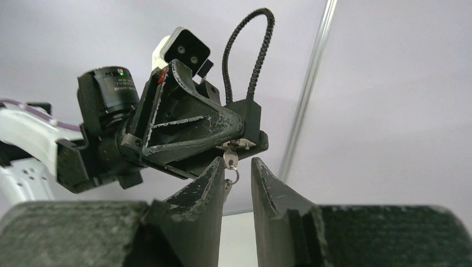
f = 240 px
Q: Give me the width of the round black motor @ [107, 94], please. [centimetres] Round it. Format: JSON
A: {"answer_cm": 6}
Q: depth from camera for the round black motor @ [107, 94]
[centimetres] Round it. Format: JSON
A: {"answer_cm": 26}
